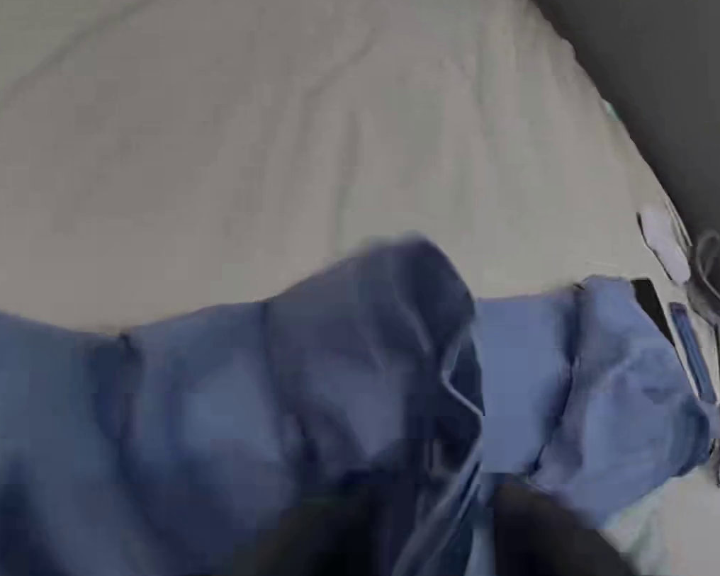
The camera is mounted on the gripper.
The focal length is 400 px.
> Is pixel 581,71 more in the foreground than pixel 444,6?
No
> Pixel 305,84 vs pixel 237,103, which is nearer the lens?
pixel 237,103
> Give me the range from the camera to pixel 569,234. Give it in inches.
12.5
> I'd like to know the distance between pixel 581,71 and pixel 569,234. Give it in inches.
24.1
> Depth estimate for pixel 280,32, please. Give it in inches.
9.1
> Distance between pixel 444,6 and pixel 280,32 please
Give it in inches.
11.1
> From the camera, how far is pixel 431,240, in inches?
8.7
